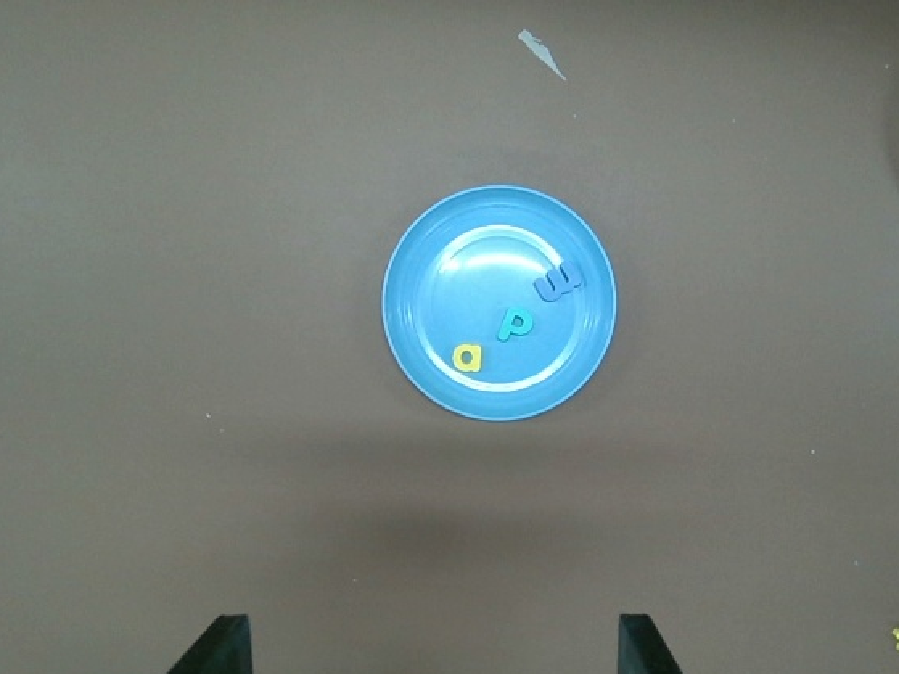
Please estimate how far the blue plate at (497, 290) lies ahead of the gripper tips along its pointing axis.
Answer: 390 mm or so.
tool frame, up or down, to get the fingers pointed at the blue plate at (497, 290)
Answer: Shift up.
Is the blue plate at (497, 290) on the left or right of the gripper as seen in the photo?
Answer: Right for the blue plate at (497, 290).
